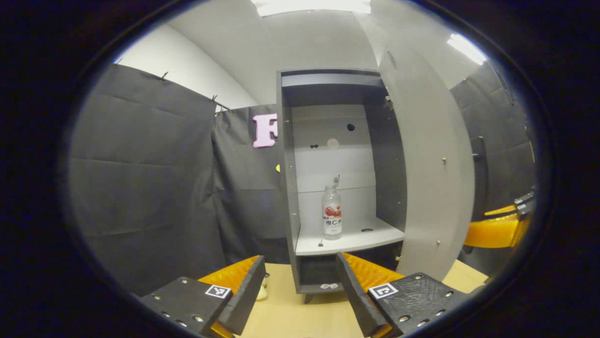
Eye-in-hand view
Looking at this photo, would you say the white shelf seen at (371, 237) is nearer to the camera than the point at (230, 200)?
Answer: Yes
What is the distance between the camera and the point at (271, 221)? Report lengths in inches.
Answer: About 36.6 inches
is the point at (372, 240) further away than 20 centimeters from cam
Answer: Yes
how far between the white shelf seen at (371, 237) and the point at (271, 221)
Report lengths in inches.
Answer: About 25.6 inches
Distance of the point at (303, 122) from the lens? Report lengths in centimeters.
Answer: About 71.6 centimeters
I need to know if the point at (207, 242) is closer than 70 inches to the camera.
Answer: Yes
